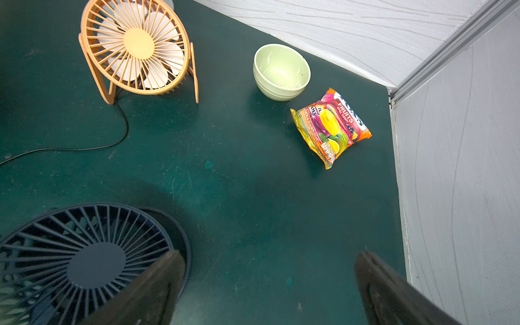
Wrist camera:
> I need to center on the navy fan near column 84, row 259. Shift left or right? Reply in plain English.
For the navy fan near column 84, row 259, it's left.
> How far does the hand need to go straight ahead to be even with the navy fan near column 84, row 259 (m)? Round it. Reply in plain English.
About 0.04 meters, forward only.
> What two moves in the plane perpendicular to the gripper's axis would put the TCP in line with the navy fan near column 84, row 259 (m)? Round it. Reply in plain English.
Shift 0.16 meters left and 0.05 meters down.
